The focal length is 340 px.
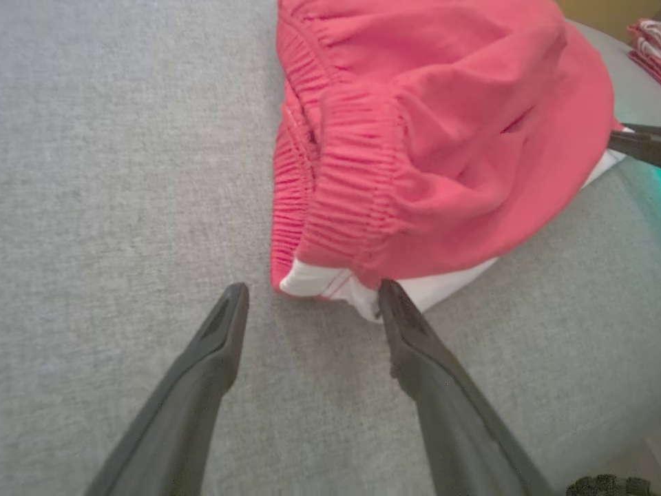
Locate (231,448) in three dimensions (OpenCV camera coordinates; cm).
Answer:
(-2.9, 5.9, 9.5)

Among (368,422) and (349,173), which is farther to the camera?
(368,422)

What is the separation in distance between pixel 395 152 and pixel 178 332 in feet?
0.271

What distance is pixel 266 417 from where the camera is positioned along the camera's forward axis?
10.1 cm

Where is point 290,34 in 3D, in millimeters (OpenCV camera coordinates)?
(-17, -91, 144)

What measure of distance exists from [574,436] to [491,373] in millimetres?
49

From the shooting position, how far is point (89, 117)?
0.127m

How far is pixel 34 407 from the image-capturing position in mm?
82

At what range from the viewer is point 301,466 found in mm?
100

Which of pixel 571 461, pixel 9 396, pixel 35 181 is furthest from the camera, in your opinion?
pixel 571 461

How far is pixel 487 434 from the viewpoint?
6.1 centimetres

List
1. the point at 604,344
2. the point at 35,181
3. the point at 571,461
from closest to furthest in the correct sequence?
the point at 35,181 → the point at 571,461 → the point at 604,344

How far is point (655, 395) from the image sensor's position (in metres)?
0.167

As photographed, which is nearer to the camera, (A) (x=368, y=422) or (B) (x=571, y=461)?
(A) (x=368, y=422)

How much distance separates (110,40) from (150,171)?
0.273 ft

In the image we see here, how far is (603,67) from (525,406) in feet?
0.717

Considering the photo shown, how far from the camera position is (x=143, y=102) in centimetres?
13.8

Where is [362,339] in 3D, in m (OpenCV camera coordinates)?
(0.012, 0.034, 0.122)

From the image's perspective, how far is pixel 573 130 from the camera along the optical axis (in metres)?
0.185

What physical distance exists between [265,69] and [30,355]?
6.16 inches

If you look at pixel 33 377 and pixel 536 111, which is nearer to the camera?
pixel 33 377

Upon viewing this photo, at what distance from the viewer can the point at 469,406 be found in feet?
0.217

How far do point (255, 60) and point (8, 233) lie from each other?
0.441 feet
